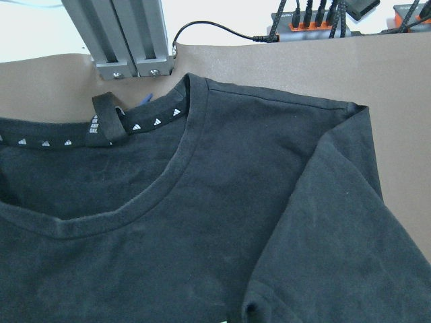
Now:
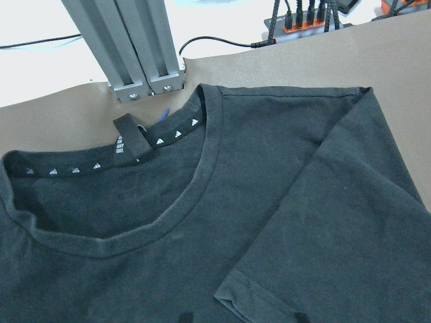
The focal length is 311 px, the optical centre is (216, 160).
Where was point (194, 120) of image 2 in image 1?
[176, 110]
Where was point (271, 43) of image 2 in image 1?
[272, 40]
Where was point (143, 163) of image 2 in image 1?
[116, 147]
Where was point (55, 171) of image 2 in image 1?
[24, 142]
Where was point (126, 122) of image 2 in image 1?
[105, 102]
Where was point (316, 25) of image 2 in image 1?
[323, 27]
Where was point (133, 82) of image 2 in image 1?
[117, 60]
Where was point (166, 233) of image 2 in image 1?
[128, 223]
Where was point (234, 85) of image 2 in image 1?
[224, 80]
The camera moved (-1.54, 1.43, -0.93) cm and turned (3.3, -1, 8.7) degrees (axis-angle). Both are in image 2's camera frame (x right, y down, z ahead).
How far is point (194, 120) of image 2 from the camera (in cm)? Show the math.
Same point in image 1: (176, 110)
Lens distortion: small
Without the rotation = (176, 110) rotated by (-3.3, 1, -8.7) degrees = (176, 134)
Shift in x = 176 − 194 = -18 px
Pixels from centre = 176 − 216 = -40 px
Depth = (focal length × move right − pixels from centre × move ahead) / shift = (311 × (-1.54) − (-40) × (-0.93)) / (-18) = (-478.94 − 37.2) / (-18) = -516.14 / (-18) = 28.7 cm
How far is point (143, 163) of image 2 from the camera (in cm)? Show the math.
Same point in image 1: (116, 147)
Lens distortion: small
Without the rotation = (116, 147) rotated by (-3.3, 1, -8.7) degrees = (122, 180)
Shift in x = 122 − 143 = -21 px
Pixels from centre = 122 − 216 = -94 px
Depth = (focal length × move right − pixels from centre × move ahead) / shift = (311 × (-1.54) − (-94) × (-0.93)) / (-21) = (-478.94 − 87.42) / (-21) = -566.36 / (-21) = 27.0 cm
